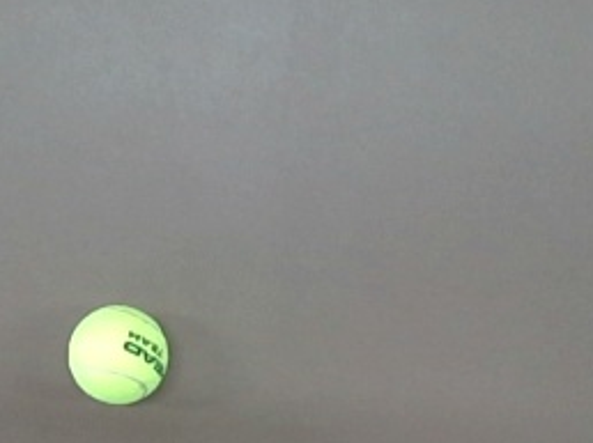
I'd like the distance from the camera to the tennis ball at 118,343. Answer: Roughly 22.3 inches.
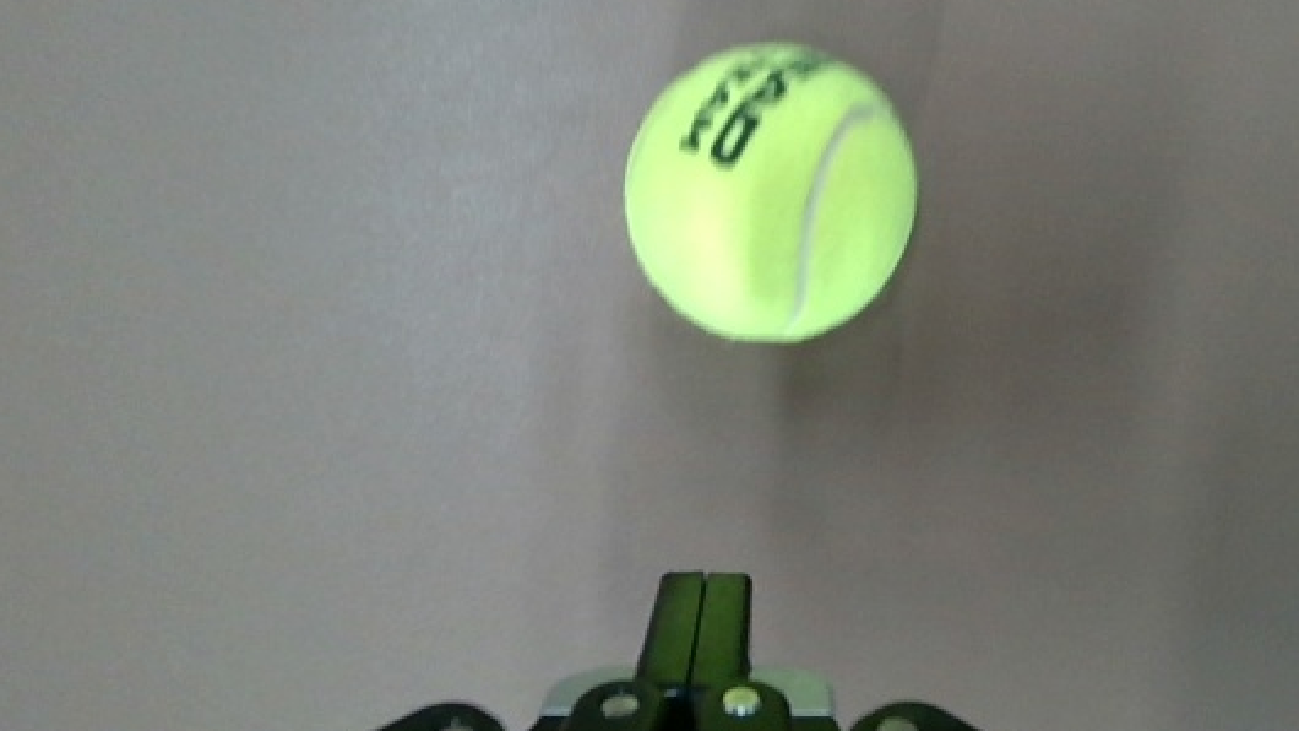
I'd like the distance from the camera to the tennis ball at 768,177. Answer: Roughly 7.3 inches.
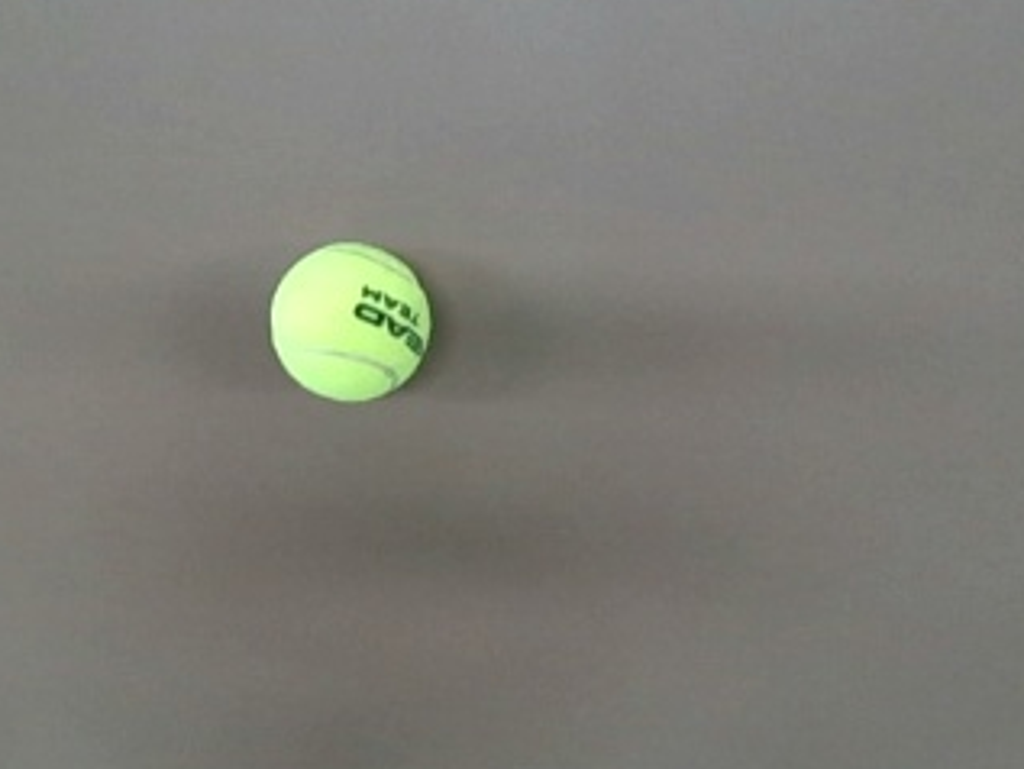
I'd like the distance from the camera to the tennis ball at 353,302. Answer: Roughly 19.4 inches.
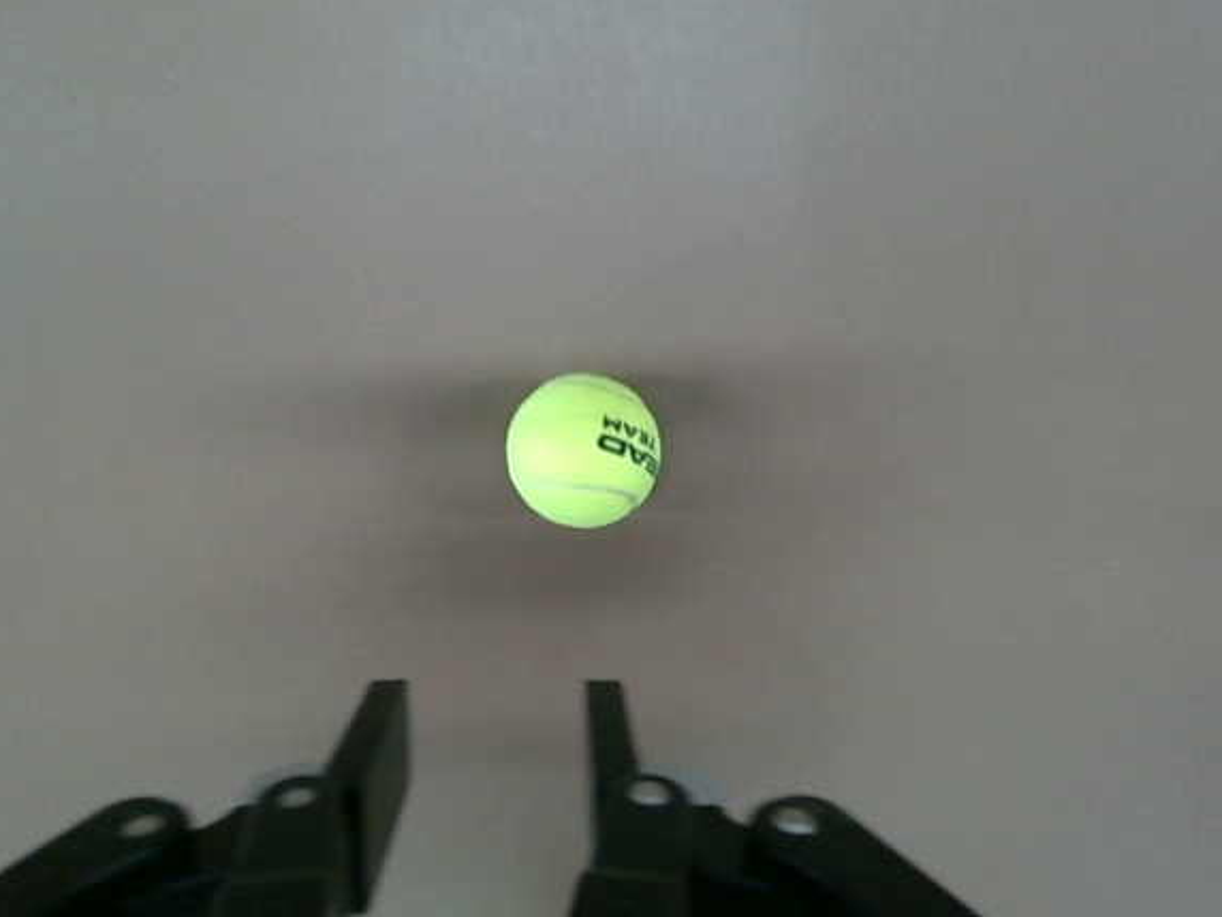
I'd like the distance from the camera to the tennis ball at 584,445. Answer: Roughly 12.9 inches.
